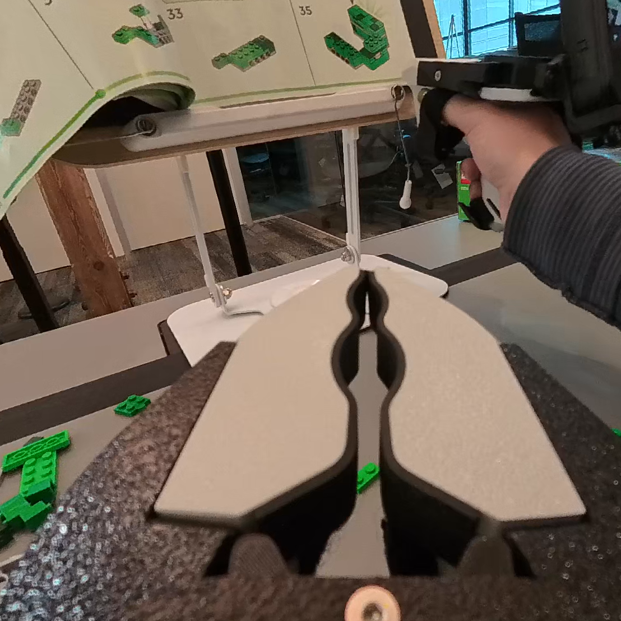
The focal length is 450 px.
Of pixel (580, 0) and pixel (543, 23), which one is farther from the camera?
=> pixel (543, 23)
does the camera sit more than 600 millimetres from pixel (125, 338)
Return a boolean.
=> false
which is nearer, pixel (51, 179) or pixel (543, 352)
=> pixel (543, 352)
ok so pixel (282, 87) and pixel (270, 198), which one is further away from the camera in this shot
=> pixel (270, 198)
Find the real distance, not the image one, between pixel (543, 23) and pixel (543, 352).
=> 1442 millimetres
